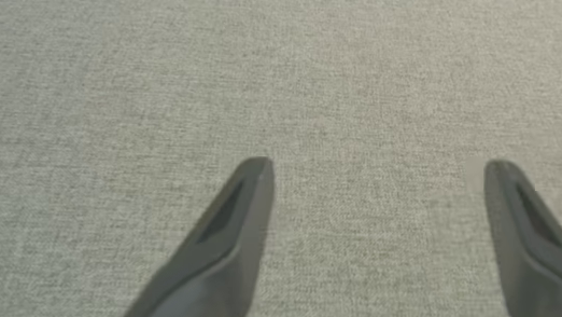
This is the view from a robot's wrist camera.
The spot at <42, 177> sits 20cm from the camera.
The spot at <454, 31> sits 28cm from the camera.
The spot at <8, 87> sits 23cm from the camera.
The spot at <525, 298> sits 8cm from the camera.
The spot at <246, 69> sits 25cm from the camera.
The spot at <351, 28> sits 28cm from the camera.
